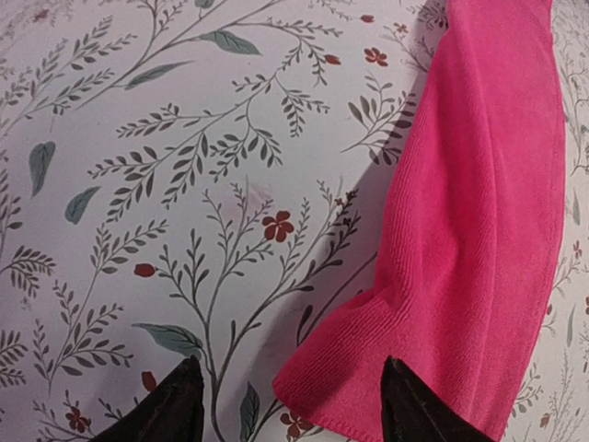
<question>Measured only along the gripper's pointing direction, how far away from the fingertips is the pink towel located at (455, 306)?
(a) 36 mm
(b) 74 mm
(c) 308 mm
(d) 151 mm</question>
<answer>(a) 36 mm</answer>
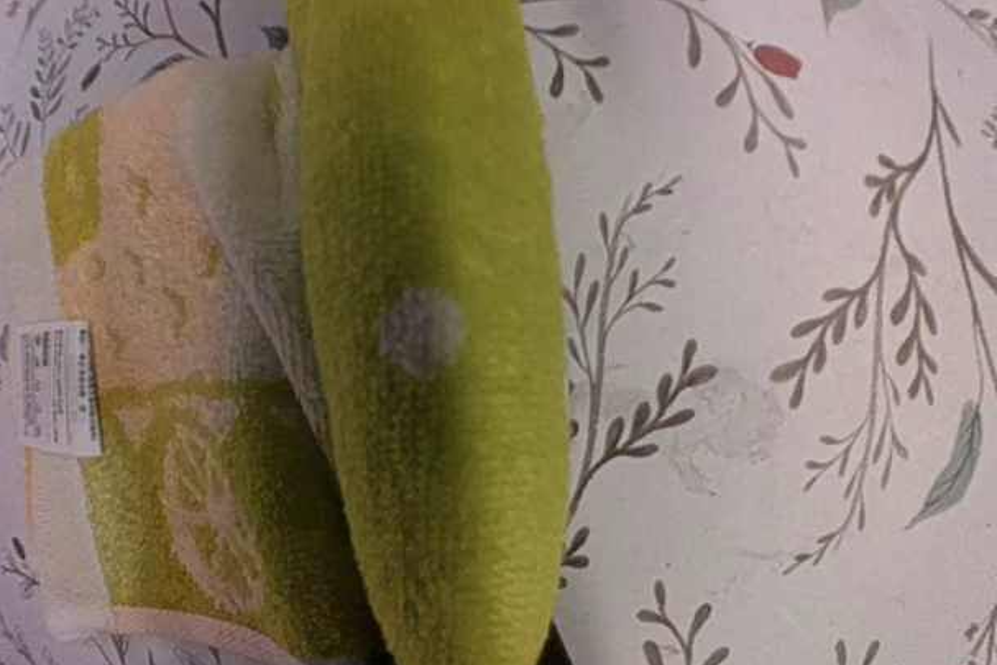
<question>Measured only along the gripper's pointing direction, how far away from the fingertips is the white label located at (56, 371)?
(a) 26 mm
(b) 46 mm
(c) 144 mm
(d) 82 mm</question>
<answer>(a) 26 mm</answer>
